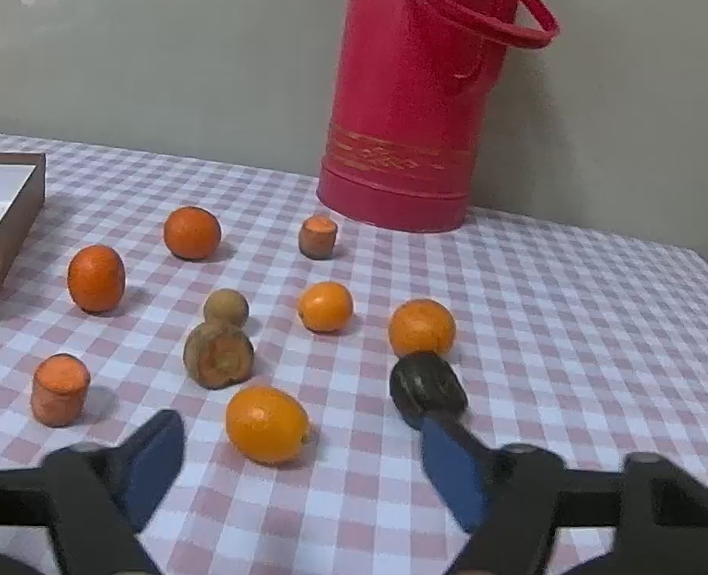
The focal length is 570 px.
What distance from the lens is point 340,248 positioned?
1.559 ft

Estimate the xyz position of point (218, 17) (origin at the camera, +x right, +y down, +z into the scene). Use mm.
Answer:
(-150, -309, 601)

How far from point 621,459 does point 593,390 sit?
6.6 cm

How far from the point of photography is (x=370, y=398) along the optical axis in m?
0.305

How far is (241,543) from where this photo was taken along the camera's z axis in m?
0.205

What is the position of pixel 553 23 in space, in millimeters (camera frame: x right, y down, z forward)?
(186, -239, 472)

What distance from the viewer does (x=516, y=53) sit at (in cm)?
59.4

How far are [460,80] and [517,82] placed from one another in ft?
0.548

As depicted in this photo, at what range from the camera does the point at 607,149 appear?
2.064 ft

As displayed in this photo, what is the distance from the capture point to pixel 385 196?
523 millimetres

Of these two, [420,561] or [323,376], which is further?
[323,376]

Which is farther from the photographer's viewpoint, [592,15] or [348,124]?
[592,15]

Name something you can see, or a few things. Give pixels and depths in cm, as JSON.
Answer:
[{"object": "dark fruit", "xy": [427, 385], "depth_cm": 28.0}, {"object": "tall red thermos", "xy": [417, 45], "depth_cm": 46.6}]

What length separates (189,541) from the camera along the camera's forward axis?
0.201 metres

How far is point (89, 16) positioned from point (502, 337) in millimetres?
598

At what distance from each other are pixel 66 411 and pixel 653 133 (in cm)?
66.4

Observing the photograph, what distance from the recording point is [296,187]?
599 mm
